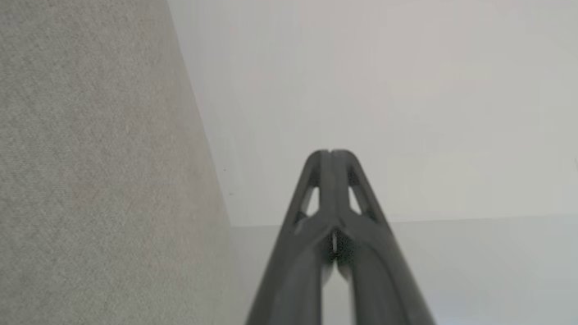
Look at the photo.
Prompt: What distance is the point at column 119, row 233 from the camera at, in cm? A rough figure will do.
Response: 28 centimeters or so.

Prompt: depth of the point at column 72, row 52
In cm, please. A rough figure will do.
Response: I'd estimate 23 centimeters.

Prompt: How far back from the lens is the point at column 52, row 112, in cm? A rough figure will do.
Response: Approximately 22 centimeters.

